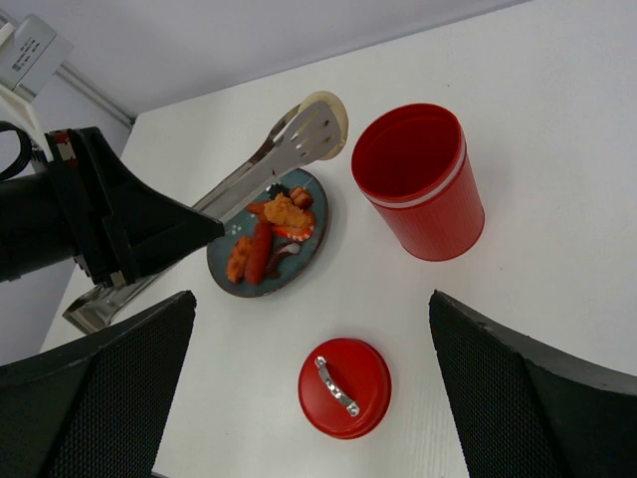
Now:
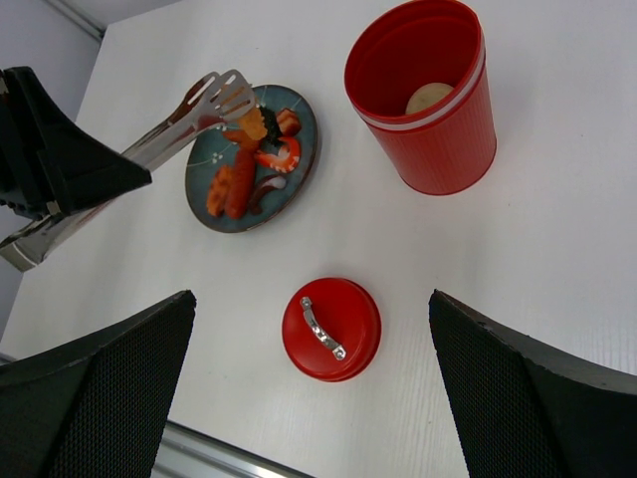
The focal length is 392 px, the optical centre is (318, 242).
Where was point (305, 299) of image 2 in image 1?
[319, 358]
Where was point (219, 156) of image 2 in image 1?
[238, 228]
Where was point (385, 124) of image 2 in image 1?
[387, 203]
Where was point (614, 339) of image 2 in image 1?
hidden
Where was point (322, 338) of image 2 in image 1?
[337, 394]
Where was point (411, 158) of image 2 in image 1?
[411, 230]
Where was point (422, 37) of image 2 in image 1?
[415, 131]
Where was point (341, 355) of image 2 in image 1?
[355, 411]
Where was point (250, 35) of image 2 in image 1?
[266, 124]
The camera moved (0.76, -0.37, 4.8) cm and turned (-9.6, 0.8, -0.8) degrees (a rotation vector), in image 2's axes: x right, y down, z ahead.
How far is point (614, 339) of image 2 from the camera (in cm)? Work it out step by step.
In image 1: hidden, so can't triangulate
Depth ≈ 30.9 cm
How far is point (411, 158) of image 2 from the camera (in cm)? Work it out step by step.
In image 1: (411, 230)
Lens distortion: small
Without the rotation = (411, 230) rotated by (9.6, -0.8, 0.8) degrees = (408, 165)
Disparity in y = 165 - 158 = 7 px, too small to triangulate
Depth ≈ 33.9 cm
